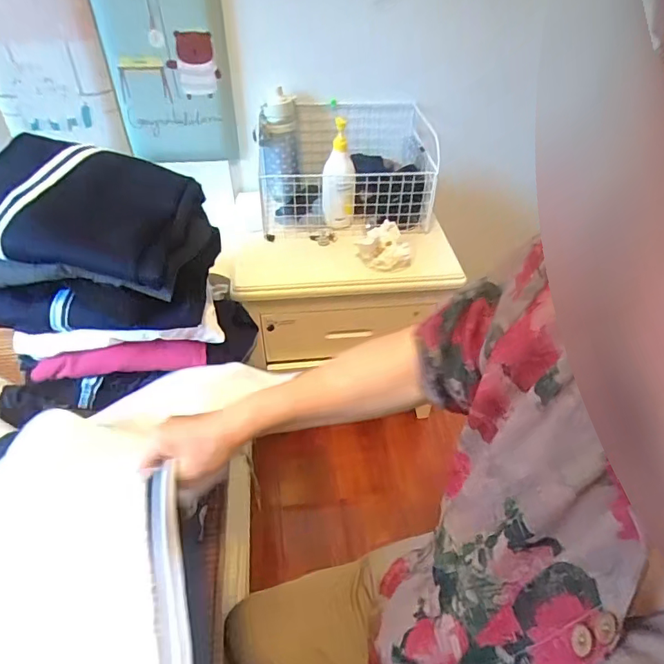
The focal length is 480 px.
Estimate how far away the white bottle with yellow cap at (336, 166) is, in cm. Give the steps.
Edge pixels: (339, 116), (336, 229)
Actual span ~ 24.6 cm
Apparent span = sqrt((339 - 336)**2 + (229 - 116)**2) = 113 px
Depth = focal length * actual span / apparent span = 480 * 24.6 / 113 = 104.5 cm
